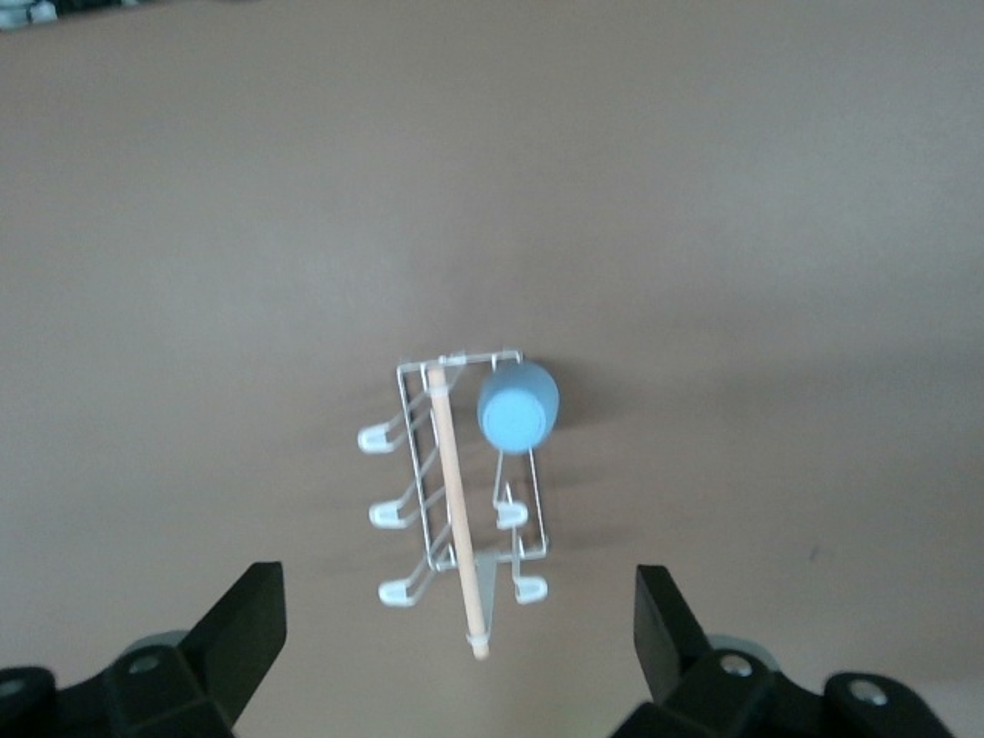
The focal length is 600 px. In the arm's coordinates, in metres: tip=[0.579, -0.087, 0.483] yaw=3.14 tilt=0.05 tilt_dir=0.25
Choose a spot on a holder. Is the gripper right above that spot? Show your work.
Holder: at (455, 491)
Spot straight below the gripper: (504, 411)
Gap right in the picture ≈ -0.041 m
Gap up in the picture ≈ -0.063 m
Picture right, in the arm's axes = (cos(yaw), sin(yaw)) = (cos(3.14), sin(3.14)) = (-1.000, 0.002)
Picture up, in the arm's axes = (-sin(yaw), cos(yaw)) = (-0.002, -1.000)
Move = gap right × picture right + gap up × picture up = -0.041 × (-1.000, 0.002) + (-0.063) × (-0.002, -1.000) = (0.041, 0.063) m
Target = tip + move = (0.579, -0.087) + (0.041, 0.063) = (0.620, -0.024) m
Distance to move = √(0.041² + 0.063²) = 0.075 m
Lined up (within 0.02 m)? 0.075 ≥ 0.02, so no
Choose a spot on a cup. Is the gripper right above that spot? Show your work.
Cup: at (518, 402)
Spot straight below the gripper: (504, 411)
Gap right in the picture ≈ 0.012 m
Gap up in the picture ≈ 0.008 m
Picture right, in the arm's axes = (cos(yaw), sin(yaw)) = (cos(3.14), sin(3.14)) = (-1.000, 0.002)
Picture up, in the arm's axes = (-sin(yaw), cos(yaw)) = (-0.002, -1.000)
Move = gap right × picture right + gap up × picture up = 0.012 × (-1.000, 0.002) + 0.008 × (-0.002, -1.000) = (-0.012, -0.008) m
Target = tip + move = (0.579, -0.087) + (-0.012, -0.008) = (0.567, -0.095) m
Distance to move = √((-0.012)² + (-0.008)²) = 0.014 m
Lined up (within 0.02 m)? 0.014 < 0.02, so yes
